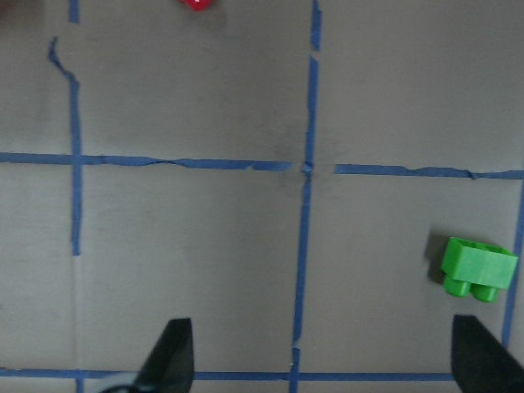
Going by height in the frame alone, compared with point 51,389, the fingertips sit higher.
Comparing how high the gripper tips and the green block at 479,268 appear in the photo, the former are lower.
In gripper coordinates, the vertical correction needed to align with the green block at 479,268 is 7 cm down.
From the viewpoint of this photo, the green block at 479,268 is 44 cm away.
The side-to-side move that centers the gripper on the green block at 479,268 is 19 cm right.
